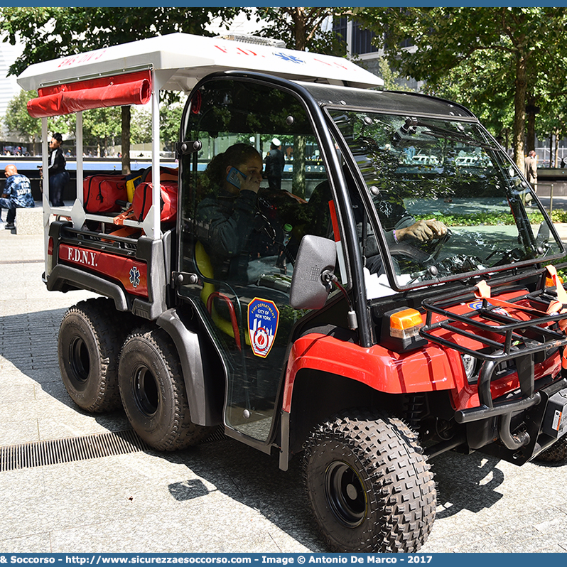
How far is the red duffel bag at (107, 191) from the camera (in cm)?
516.0
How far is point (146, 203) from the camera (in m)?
4.410
